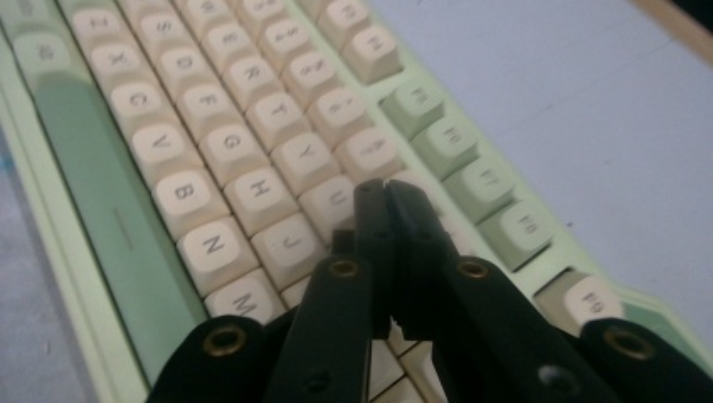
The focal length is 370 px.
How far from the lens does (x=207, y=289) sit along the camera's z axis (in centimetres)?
9.6

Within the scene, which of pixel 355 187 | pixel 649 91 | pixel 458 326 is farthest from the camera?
pixel 649 91

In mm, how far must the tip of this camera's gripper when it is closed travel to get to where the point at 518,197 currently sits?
45

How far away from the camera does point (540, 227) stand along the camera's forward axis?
11.4 cm

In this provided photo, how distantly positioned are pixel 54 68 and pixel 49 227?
0.053 meters

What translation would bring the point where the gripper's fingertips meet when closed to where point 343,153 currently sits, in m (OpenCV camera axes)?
(-0.013, -0.022, 0.008)

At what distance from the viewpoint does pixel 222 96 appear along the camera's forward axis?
123 millimetres

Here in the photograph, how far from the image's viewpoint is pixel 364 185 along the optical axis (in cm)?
11.4

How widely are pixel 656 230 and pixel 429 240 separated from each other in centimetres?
16.4

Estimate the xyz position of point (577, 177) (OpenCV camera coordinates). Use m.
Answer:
(0.110, -0.012, 0.181)

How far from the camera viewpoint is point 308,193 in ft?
0.370

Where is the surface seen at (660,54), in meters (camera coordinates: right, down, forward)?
(0.208, -0.101, 0.248)

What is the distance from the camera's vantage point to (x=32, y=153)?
0.363 ft

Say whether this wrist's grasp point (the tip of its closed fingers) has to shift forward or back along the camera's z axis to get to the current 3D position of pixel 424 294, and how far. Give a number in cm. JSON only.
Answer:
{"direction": "back", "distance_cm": 3.6}

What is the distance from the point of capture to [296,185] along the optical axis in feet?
0.376

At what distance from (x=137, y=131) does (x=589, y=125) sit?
8.54 inches

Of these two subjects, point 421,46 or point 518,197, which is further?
point 421,46

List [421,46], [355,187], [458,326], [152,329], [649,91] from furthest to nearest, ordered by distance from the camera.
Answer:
[649,91] → [421,46] → [355,187] → [152,329] → [458,326]

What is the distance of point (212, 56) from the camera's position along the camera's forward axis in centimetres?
13.3

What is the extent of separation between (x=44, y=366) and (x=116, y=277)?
0.133 ft

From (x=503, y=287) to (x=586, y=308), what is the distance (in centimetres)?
5.8

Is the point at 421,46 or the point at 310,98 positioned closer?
the point at 310,98

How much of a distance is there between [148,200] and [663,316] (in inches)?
6.45

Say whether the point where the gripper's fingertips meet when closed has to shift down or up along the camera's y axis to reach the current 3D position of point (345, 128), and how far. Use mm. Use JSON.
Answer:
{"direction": "up", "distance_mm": 31}

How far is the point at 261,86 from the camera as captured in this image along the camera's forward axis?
0.416 ft

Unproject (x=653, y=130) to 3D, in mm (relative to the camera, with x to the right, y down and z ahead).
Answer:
(173, -41, 210)

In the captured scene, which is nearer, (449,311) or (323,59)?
(449,311)
